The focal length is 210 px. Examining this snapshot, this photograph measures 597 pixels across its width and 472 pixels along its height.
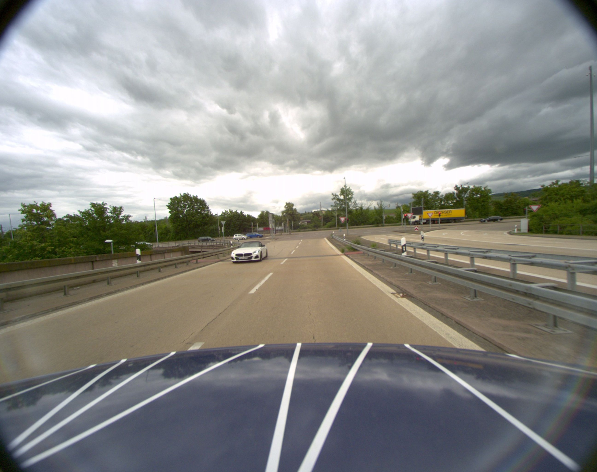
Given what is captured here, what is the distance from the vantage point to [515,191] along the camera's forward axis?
200ft

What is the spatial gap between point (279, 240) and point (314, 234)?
35.9 feet

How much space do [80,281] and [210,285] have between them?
351 cm

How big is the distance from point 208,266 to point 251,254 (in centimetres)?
279

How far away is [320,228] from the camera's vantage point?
68.5m

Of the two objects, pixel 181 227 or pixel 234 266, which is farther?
pixel 181 227

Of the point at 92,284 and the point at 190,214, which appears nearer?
the point at 92,284

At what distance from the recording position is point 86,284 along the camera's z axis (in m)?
6.21

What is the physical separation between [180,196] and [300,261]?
240 ft

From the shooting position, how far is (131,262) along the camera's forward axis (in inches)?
375

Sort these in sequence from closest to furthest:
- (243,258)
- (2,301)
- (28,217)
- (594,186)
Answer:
(2,301), (243,258), (28,217), (594,186)

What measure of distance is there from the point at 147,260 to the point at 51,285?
17.5 feet

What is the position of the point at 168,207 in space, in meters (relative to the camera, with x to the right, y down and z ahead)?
(-44.40, -10.41, 70.95)

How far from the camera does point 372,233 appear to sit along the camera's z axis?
40.9m

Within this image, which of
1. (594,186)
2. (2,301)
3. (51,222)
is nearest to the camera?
(2,301)

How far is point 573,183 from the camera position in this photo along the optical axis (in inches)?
1232

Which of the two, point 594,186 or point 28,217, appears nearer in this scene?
point 28,217

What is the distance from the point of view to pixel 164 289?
7307 mm

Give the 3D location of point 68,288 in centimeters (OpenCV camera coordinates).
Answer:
(-634, 137, 574)

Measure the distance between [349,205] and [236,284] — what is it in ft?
211

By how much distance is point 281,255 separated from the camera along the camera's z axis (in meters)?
17.4

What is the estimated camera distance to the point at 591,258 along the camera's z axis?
8491 millimetres

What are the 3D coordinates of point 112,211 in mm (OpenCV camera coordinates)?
(-28468, -4111, 31957)
